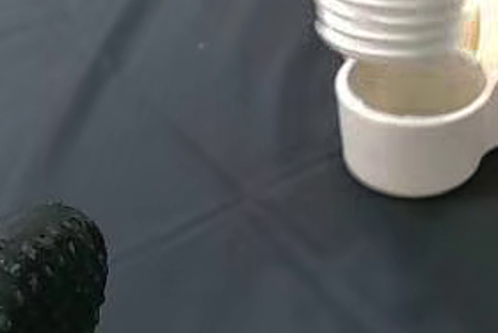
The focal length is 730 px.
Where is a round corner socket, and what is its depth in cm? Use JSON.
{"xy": [413, 118], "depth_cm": 26.7}
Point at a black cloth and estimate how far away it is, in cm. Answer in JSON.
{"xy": [134, 73], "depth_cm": 35.3}
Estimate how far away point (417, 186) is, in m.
0.265
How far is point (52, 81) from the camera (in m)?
0.357
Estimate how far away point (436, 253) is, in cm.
24.6
